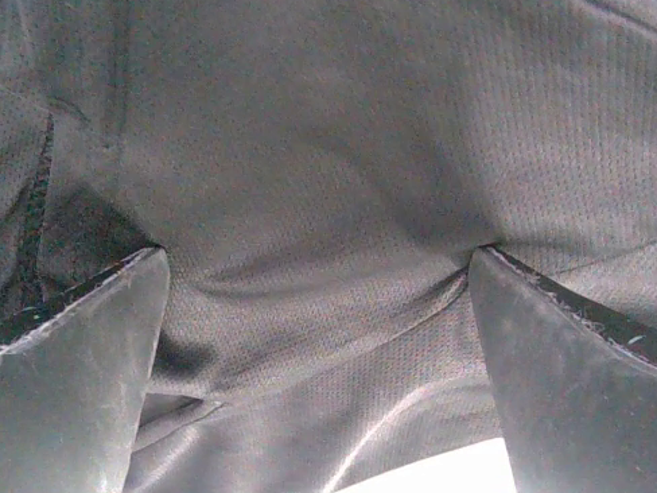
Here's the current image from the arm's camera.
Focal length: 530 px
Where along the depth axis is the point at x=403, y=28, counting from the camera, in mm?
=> Close to 111 millimetres.
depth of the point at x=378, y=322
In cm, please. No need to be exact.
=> 15 centimetres or so.
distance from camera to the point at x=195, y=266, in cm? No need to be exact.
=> Maybe 14 centimetres.
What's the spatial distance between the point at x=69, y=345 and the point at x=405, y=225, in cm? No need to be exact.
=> Around 8 centimetres.
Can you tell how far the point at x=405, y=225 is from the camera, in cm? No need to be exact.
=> It's roughly 13 centimetres from the lens.
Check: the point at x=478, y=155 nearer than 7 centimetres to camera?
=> No
